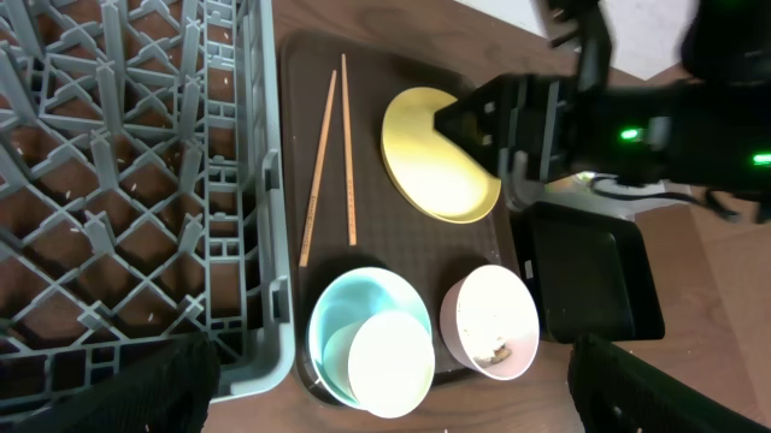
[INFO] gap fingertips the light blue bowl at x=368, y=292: 0.285 m
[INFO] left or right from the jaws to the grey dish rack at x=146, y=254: left
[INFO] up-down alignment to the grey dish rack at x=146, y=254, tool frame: down: 0.091 m
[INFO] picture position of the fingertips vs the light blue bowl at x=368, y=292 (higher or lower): lower
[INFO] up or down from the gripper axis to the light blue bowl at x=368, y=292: down
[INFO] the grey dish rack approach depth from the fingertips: 0.193 m
